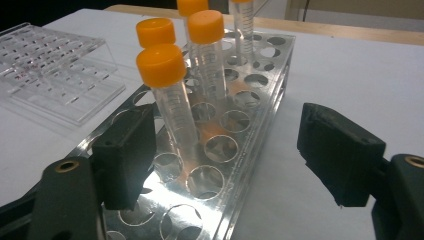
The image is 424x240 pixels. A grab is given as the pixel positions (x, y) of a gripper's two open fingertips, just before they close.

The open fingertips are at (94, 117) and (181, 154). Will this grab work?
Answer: No

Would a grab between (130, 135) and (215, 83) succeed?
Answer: Yes

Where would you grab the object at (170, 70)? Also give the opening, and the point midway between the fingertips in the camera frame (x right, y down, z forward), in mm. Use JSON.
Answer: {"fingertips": [[127, 105], [222, 103]], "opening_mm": 53, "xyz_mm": [-20, -8, 116]}

